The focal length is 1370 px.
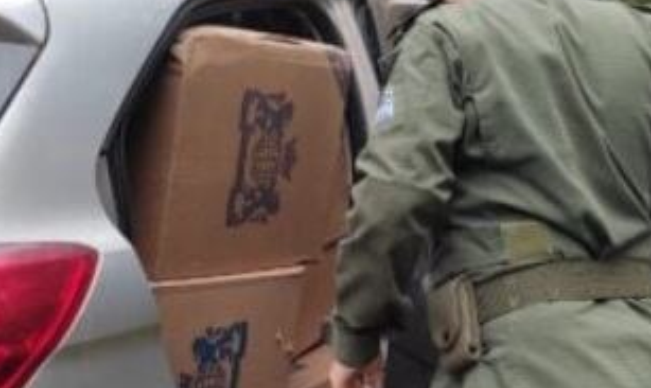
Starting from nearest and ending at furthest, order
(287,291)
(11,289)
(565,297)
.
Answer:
(11,289) → (565,297) → (287,291)

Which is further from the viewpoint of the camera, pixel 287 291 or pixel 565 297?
pixel 287 291

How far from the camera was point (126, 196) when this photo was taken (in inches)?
96.9

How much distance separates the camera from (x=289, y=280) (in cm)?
299

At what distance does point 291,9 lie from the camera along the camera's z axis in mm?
3159

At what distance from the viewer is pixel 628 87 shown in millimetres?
2462

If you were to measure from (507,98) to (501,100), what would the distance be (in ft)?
0.04

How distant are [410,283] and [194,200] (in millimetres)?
441

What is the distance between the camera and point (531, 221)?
2.38 m

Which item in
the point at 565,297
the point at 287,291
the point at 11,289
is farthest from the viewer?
the point at 287,291

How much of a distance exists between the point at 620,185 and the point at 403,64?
0.44 metres

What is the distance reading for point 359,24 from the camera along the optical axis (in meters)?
3.29

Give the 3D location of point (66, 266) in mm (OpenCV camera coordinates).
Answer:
(-404, 112, 2111)

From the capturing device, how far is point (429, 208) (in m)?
2.28

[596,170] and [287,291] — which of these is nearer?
[596,170]

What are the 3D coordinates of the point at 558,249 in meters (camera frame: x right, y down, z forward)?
(0.40, 0.10, 2.38)

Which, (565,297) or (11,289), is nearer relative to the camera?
(11,289)

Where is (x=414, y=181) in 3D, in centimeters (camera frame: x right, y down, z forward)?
(14, -2, 226)

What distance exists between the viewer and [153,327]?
2276 mm

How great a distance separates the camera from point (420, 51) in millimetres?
2363

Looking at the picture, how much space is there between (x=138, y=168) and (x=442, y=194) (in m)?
0.60

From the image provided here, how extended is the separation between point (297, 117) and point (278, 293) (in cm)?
38

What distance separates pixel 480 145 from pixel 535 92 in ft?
0.42
